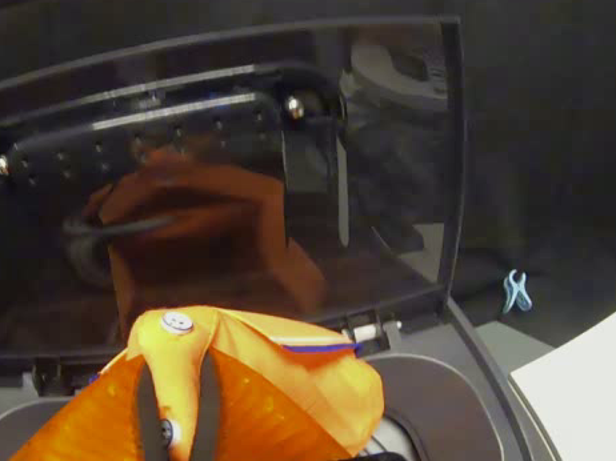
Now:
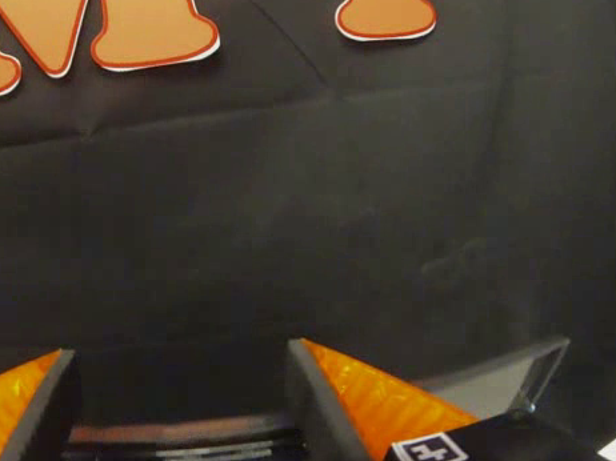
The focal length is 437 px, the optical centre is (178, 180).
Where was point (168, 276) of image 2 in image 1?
hidden
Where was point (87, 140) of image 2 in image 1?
out of view
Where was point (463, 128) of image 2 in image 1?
out of view
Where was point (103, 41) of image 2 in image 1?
out of view
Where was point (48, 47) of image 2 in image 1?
out of view
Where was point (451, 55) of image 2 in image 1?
out of view
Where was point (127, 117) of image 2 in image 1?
out of view
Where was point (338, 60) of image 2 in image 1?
out of view
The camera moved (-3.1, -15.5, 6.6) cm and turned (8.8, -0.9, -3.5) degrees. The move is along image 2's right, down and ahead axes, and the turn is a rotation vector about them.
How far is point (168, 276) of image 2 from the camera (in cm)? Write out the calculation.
Same point in image 1: hidden, so can't triangulate
Estimated depth ≈ 58.4 cm
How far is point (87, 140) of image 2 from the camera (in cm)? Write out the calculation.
Same point in image 1: out of view, so can't triangulate
Estimated depth ≈ 51.6 cm
